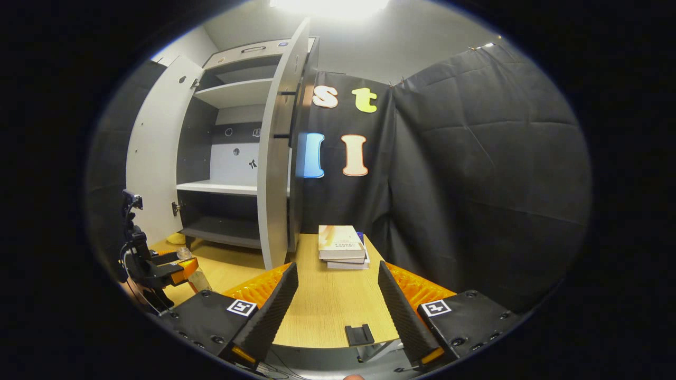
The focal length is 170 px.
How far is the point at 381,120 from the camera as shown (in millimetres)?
1087

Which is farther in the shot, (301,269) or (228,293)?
(301,269)

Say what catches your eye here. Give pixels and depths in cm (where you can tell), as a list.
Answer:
- small black clip (359, 334)
- table (322, 301): 41.8 cm

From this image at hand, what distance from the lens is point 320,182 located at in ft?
3.187

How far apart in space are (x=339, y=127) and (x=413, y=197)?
0.663 metres

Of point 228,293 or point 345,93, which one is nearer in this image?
point 228,293

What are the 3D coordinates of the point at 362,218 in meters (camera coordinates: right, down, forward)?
(0.154, 0.183, 1.088)

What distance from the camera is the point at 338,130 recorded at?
3.251 ft

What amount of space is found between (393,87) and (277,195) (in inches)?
52.99

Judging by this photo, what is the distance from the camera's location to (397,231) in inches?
40.16

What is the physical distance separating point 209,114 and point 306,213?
32.85 inches

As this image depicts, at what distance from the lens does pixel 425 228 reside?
823mm

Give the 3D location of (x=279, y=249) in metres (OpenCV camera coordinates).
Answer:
(-0.142, 0.150, 0.368)

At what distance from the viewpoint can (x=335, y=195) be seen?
39.72 inches

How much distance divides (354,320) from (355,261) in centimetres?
29.0

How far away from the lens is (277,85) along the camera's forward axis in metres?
0.216

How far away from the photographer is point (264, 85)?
0.467 metres

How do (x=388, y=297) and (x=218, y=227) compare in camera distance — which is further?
(x=218, y=227)
